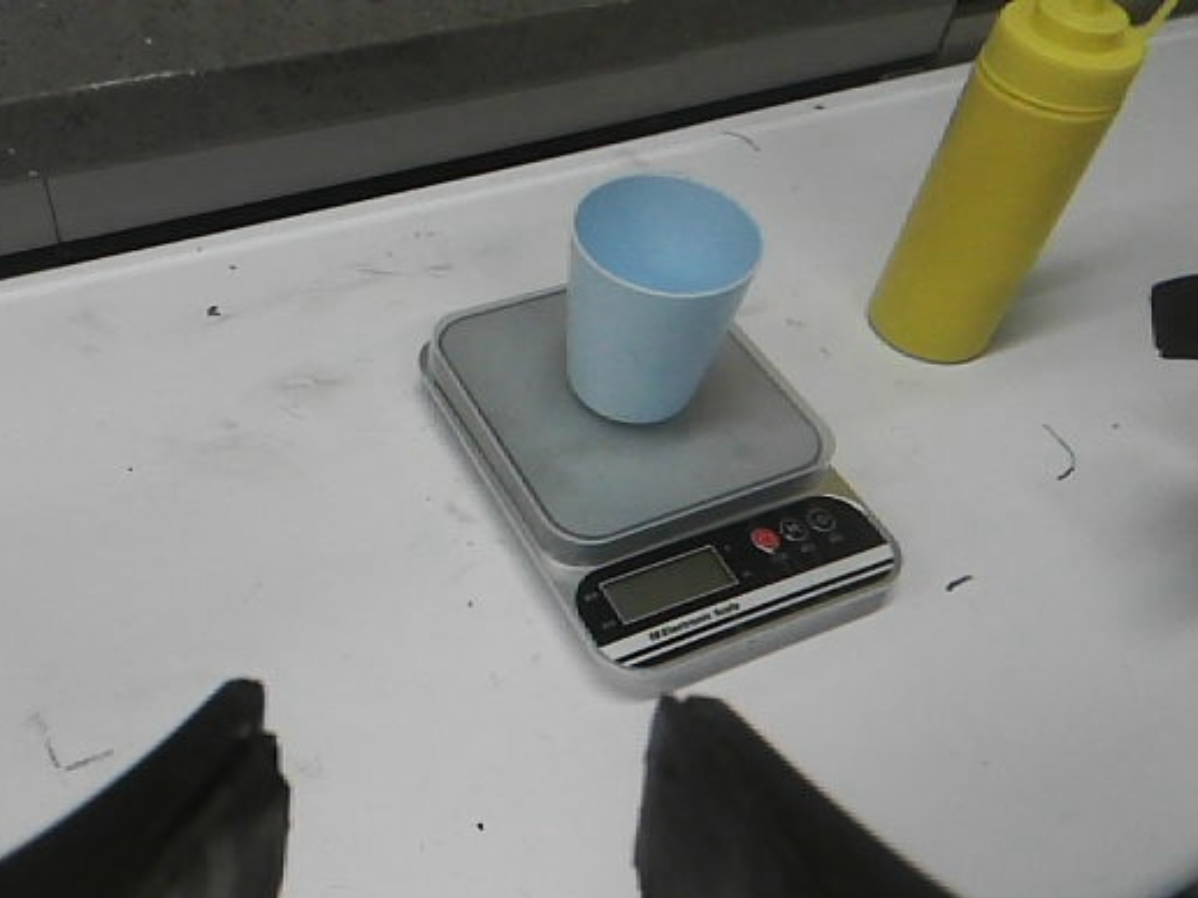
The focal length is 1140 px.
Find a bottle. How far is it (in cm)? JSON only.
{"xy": [1055, 70], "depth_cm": 46.9}
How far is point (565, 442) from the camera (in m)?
0.48
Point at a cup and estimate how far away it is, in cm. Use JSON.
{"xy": [667, 249], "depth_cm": 47.5}
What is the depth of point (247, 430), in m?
0.52
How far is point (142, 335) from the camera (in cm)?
55.7
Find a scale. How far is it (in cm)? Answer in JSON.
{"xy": [699, 539], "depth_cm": 47.2}
